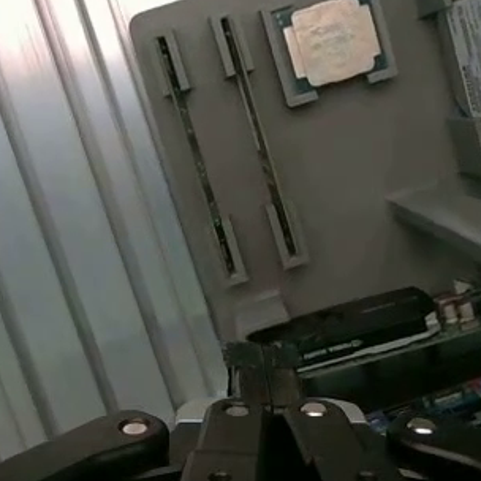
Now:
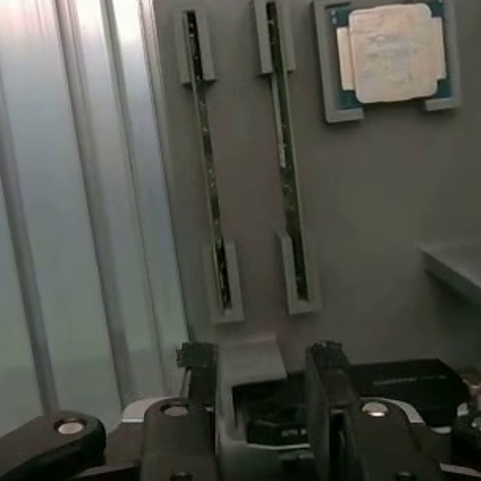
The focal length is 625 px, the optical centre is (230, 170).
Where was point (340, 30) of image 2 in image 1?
[287, 30]
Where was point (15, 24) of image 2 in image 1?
[20, 71]
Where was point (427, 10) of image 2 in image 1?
[356, 0]
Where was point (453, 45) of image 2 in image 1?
[382, 25]
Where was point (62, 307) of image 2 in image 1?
[98, 297]
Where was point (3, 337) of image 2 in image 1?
[54, 330]
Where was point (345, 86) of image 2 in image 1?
[299, 74]
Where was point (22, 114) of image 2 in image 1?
[38, 143]
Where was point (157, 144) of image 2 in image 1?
[153, 149]
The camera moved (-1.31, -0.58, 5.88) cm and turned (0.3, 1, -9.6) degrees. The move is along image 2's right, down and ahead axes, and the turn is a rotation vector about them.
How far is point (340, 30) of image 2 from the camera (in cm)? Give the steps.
Same point in image 1: (287, 30)
Lens distortion: small
Corrected for the turn = (287, 30) rotated by (-0.3, -1, 9.6) degrees = (298, 44)
Disparity in x = 298 - 340 = -42 px
Pixels from centre = 298 - 230 = 68 px
Depth = (focal length · move right - pixels from centre · move ahead) / disparity = (625 · (-1.31) - 68 · 5.88) / (-42) = (-818.75 - 399.84) / (-42) = -1218.59 / (-42) = 29.0 cm
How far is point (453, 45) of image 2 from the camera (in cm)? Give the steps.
Same point in image 1: (382, 25)
Lens distortion: small
Corrected for the turn = (382, 25) rotated by (-0.3, -1, 9.6) degrees = (392, 55)
Disparity in x = 392 - 453 = -61 px
Pixels from centre = 392 - 230 = 162 px
Depth = (focal length · move right - pixels from centre · move ahead) / disparity = (625 · (-1.31) - 162 · 5.88) / (-61) = (-818.75 - 952.56) / (-61) = -1771.31 / (-61) = 29.0 cm
